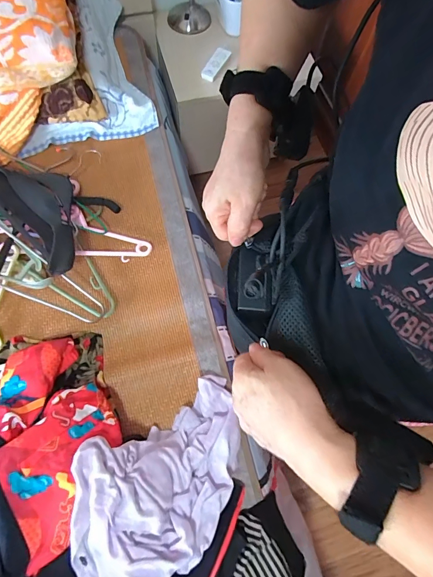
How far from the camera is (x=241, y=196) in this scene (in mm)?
318

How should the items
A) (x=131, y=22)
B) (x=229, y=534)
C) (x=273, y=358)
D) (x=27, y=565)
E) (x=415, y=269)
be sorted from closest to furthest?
(x=415, y=269)
(x=273, y=358)
(x=27, y=565)
(x=229, y=534)
(x=131, y=22)

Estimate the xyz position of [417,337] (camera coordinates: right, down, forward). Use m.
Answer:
(0.147, 0.034, 0.265)

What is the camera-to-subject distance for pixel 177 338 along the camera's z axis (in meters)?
0.715

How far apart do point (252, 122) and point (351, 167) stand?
0.098 metres

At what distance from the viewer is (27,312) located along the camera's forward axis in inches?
28.26

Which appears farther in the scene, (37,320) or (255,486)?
(37,320)

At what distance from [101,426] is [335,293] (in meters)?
0.465

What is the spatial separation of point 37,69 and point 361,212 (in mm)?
758

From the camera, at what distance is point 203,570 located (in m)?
0.569

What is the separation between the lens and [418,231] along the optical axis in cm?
22.2

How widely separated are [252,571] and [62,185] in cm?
78.1

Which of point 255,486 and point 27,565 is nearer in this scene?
point 27,565

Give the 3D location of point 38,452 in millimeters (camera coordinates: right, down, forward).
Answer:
(-259, 235, 549)

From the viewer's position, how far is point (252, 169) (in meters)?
0.312

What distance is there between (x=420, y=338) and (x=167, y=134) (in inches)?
31.04

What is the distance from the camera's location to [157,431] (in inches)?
25.85

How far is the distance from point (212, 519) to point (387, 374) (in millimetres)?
409

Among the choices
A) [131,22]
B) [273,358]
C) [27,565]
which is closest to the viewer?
[273,358]

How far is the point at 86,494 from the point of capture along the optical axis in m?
0.553

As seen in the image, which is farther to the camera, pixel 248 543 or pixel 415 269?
pixel 248 543

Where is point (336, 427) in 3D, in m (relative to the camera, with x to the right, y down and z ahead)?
(0.080, 0.091, 0.250)

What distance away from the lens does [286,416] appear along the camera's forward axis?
0.855 ft
